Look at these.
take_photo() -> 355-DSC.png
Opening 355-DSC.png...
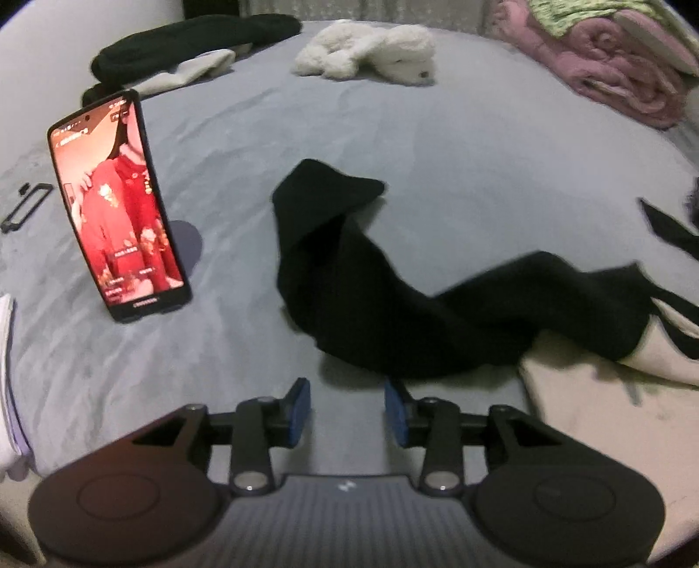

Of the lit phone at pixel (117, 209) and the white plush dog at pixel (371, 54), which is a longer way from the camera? the white plush dog
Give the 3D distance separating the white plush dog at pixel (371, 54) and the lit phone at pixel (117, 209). 491 mm
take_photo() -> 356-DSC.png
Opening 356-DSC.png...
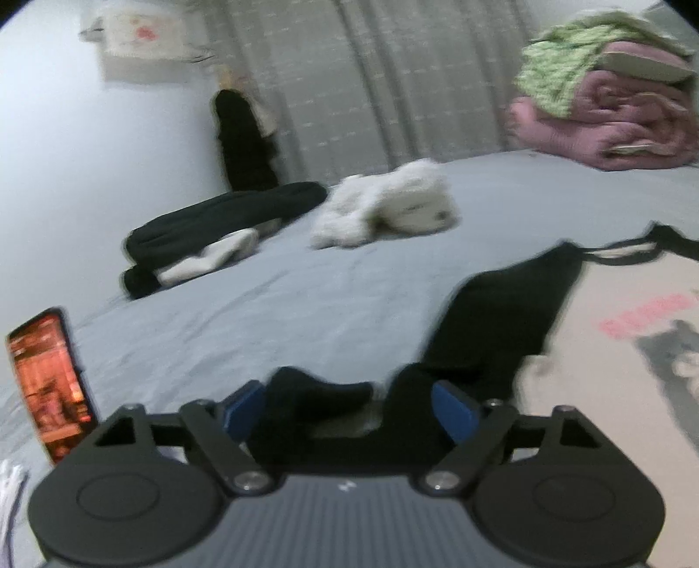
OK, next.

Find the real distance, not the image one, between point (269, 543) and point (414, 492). 29 mm
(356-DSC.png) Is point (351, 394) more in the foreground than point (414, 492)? no
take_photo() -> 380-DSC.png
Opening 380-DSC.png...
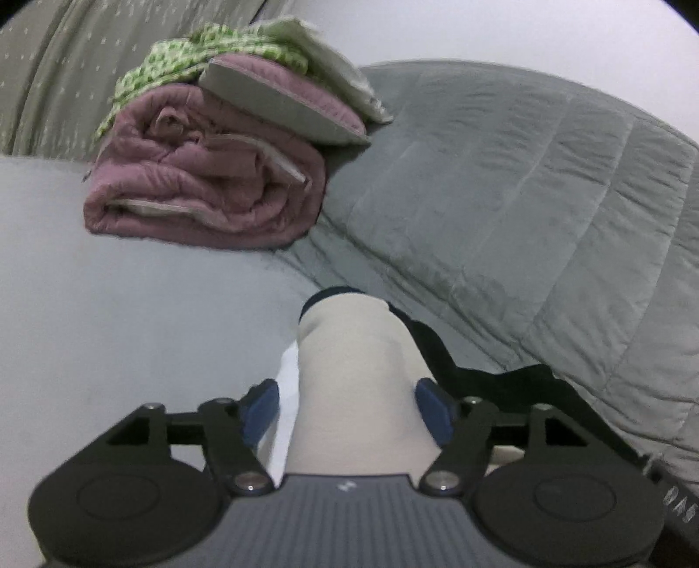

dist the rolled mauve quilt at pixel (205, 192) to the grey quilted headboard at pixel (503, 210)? 529 mm
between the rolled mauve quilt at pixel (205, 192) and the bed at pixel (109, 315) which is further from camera the rolled mauve quilt
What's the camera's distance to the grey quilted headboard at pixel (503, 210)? 475 mm
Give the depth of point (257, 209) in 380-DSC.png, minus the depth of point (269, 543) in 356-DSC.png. 603 mm
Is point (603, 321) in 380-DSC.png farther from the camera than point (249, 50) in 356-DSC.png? no
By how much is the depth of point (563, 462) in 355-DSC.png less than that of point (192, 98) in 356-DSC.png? 1739 mm
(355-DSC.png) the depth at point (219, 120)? 372 mm
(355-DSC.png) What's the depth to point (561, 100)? 520 mm
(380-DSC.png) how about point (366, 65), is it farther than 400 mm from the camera yes
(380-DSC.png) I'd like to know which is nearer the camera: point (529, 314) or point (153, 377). point (153, 377)
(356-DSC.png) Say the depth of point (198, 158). 1898 mm
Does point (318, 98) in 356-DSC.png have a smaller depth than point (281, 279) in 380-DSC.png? no
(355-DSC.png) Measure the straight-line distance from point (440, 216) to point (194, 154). 282 mm
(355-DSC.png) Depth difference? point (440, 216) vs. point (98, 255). 86 mm
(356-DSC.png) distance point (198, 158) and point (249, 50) 958 mm
